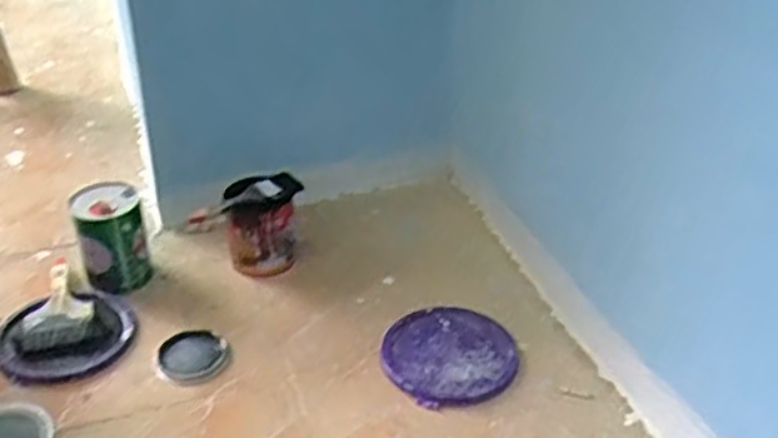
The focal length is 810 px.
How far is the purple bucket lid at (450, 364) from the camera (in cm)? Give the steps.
Edge pixels: (380, 358), (520, 358)
Physical size ≈ 19.2 cm
Apparent size = 520 − 380 = 140 px
Distance = focal length × physical size ÷ apparent size = 810 × 19.2 ÷ 140 = 111.1 cm
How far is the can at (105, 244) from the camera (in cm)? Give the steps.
Edge pixels: (96, 182), (127, 293)
Physical size ≈ 17.1 cm
Apparent size = √((127 − 96)² + (293 − 182)²) = 115 px
Distance = focal length × physical size ÷ apparent size = 810 × 17.1 ÷ 115 = 120.4 cm
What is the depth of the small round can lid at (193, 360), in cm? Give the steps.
Edge pixels: (156, 356), (231, 356)
Physical size ≈ 10.1 cm
Apparent size = 231 − 156 = 75 px
Distance = focal length × physical size ÷ apparent size = 810 × 10.1 ÷ 75 = 109.1 cm
